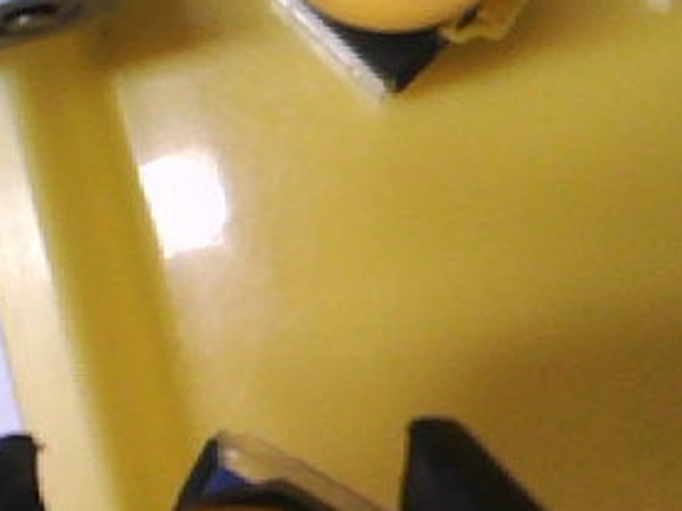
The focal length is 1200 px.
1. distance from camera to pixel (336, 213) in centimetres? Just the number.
23.4
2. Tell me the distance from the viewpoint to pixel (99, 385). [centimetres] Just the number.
21.0
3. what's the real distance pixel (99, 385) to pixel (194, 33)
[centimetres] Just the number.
7.2
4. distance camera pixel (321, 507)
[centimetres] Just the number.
11.8
